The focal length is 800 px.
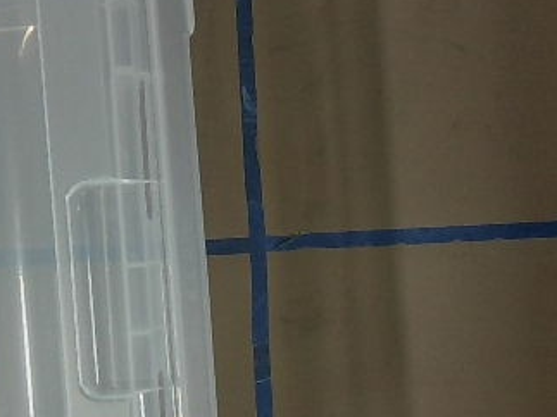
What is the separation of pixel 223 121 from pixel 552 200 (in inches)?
8.06

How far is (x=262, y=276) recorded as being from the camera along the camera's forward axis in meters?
0.490

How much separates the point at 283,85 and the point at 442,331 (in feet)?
0.585

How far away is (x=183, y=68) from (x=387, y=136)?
0.206m

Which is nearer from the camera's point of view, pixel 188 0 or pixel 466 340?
pixel 188 0

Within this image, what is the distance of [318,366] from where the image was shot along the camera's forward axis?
1.617ft

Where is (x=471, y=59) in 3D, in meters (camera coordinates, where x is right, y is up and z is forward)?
(0.116, 0.090, 0.499)

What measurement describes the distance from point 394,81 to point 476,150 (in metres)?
0.065

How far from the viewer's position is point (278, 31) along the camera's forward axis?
491mm

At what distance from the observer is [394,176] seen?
0.496m

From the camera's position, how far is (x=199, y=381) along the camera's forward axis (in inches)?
12.52

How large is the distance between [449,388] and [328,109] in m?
0.185

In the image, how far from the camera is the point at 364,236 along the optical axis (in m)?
0.494

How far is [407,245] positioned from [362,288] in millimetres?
38

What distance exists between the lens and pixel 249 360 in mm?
490

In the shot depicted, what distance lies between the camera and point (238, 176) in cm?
49.0

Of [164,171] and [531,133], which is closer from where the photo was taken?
[164,171]

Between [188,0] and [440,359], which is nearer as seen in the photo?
[188,0]

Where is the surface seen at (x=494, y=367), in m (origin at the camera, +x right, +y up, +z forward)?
(0.130, -0.097, 0.500)

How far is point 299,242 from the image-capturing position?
492 millimetres

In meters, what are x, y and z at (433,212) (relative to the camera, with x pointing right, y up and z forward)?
(0.093, -0.003, 0.497)
